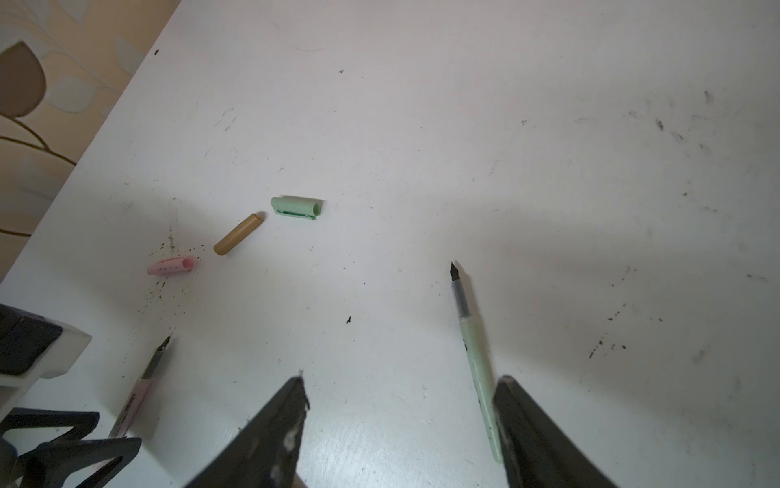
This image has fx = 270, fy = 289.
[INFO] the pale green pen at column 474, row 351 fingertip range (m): 0.11
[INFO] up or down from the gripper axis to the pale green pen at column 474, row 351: down
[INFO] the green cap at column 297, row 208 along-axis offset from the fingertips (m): 0.20
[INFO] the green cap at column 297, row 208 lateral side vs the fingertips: left
